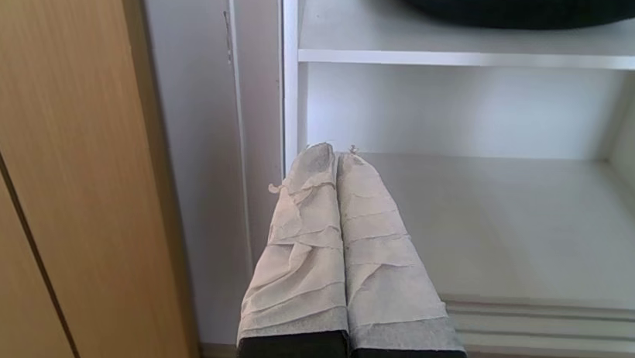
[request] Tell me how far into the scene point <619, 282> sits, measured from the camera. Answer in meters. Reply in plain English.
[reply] Looks like 0.918 m.
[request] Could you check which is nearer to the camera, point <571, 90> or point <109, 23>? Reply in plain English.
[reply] The nearer one is point <109, 23>.
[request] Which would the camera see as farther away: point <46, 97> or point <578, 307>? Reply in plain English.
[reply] I think point <578, 307>.
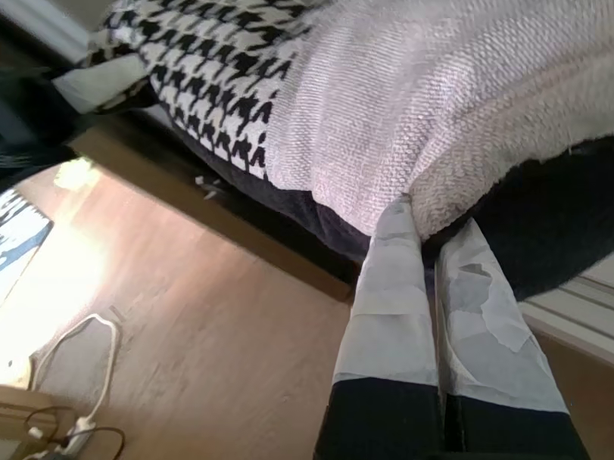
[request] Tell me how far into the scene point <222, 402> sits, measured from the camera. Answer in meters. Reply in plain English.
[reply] Looks like 1.272 m.
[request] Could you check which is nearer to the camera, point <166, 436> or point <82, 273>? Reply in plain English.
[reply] The nearer one is point <166, 436>.
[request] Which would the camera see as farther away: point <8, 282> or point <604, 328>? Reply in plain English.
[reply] I think point <8, 282>.
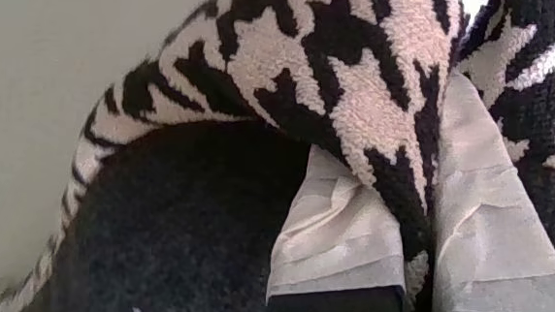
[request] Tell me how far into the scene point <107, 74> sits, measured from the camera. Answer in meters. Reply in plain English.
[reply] Looks like 0.544 m.
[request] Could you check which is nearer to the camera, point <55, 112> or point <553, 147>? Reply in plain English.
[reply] The nearer one is point <553, 147>.
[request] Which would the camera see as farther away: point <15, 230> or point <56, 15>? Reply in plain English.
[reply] I think point <56, 15>.
